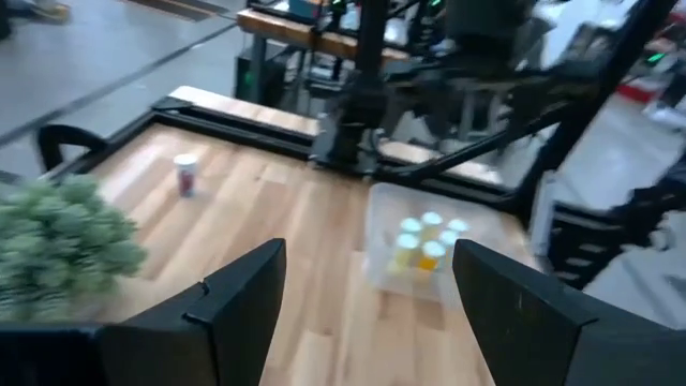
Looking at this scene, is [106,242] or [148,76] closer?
[106,242]

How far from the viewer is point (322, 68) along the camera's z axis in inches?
113.05

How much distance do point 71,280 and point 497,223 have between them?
62.1cm

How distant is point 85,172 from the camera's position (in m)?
0.504

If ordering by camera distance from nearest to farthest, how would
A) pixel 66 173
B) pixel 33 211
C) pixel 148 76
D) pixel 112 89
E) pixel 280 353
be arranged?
pixel 33 211 → pixel 280 353 → pixel 66 173 → pixel 112 89 → pixel 148 76

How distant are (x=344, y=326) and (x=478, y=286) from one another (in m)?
0.346

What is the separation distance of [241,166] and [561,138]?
21.78 inches

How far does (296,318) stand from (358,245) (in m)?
0.158

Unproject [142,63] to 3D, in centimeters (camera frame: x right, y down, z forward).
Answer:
(-164.2, -106.7, 278.0)

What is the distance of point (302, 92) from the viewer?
2.628 metres

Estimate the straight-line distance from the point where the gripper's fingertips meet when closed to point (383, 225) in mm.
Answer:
460

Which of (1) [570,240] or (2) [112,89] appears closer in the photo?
(1) [570,240]

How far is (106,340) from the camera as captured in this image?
0.034 metres

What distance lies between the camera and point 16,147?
1.710 metres

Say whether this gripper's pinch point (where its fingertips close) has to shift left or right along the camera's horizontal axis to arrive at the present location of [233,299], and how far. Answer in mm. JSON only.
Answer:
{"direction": "left", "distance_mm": 32}

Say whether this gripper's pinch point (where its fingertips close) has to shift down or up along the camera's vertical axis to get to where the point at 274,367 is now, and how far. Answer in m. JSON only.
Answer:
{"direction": "down", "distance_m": 0.157}

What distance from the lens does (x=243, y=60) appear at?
2.009 metres

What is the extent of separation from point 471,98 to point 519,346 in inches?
13.81

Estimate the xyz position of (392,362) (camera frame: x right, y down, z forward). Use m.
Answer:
(0.053, 0.187, 0.388)

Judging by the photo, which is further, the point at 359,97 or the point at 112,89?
the point at 112,89

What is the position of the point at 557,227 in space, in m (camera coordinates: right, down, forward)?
(0.423, 0.064, 0.686)

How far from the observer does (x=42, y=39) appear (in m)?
2.709

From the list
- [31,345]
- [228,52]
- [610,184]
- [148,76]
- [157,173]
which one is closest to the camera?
[31,345]

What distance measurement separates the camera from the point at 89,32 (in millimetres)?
3028

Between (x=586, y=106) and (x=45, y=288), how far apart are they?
0.712 meters

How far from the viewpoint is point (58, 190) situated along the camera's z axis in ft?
0.984

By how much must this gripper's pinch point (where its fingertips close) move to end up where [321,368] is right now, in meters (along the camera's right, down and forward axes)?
(-0.036, 0.163, 0.256)
